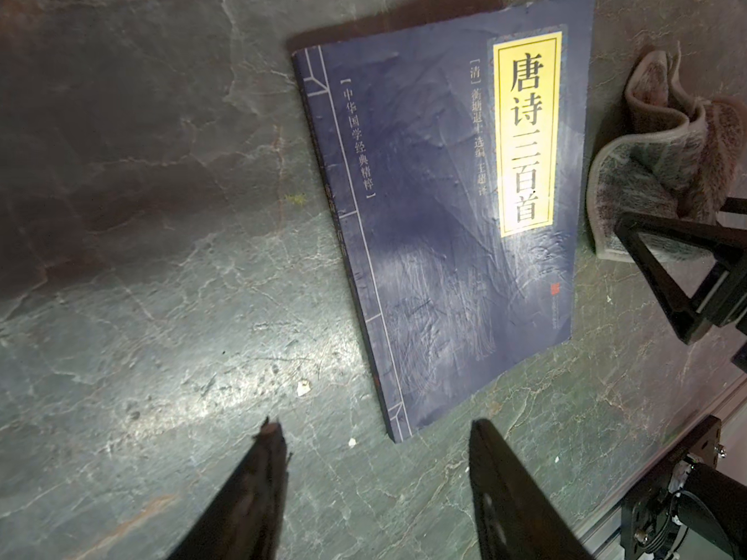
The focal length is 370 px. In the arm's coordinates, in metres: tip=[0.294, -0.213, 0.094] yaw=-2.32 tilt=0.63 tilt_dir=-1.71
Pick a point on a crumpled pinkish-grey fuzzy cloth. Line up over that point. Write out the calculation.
Crumpled pinkish-grey fuzzy cloth: at (667, 152)
Going straight down, the gripper lands at: (282, 328)
Offset right in the picture ≈ 0.257 m
Offset up in the picture ≈ 0.078 m
Picture right, in the arm's axes = (cos(yaw), sin(yaw)) = (cos(-2.32), sin(-2.32)) = (-0.681, -0.732)
Picture up, in the arm's axes = (-sin(yaw), cos(yaw)) = (0.732, -0.681)
Move = offset right * picture right + offset up * picture up = 0.257 * (-0.681, -0.732) + 0.078 * (0.732, -0.681) = (-0.118, -0.241) m
New position = tip + move = (0.294, -0.213) + (-0.118, -0.241) = (0.176, -0.454) m
Length of the move = sqrt((-0.118)^2 + (-0.241)^2) = 0.268 m
Already lined up (within 0.02 m)? 0.268 >= 0.02, so no
